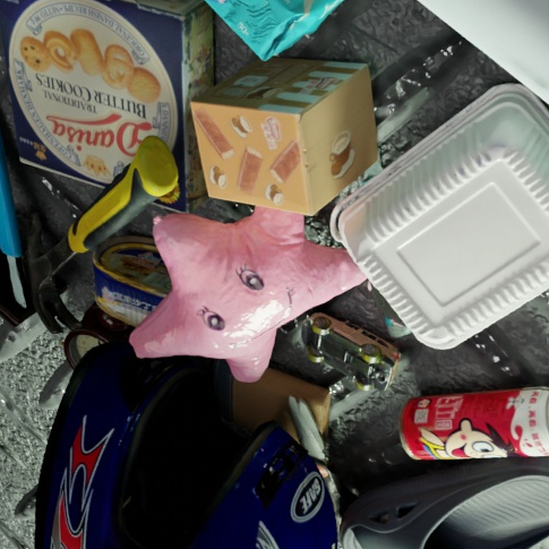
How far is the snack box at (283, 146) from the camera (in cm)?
74.3
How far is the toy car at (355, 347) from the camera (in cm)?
88.2
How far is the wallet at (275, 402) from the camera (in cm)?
97.6
